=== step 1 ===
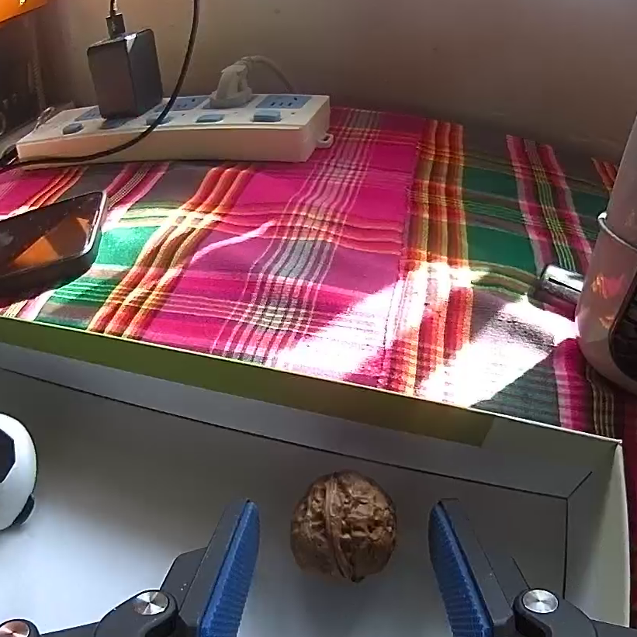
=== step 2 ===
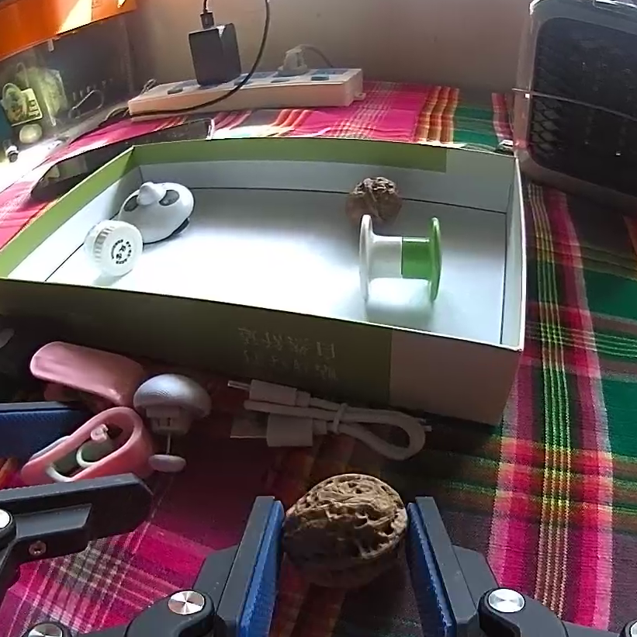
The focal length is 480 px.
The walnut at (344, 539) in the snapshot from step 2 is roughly 3.0 cm across.
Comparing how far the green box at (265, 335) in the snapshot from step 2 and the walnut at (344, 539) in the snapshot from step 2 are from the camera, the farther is the green box.
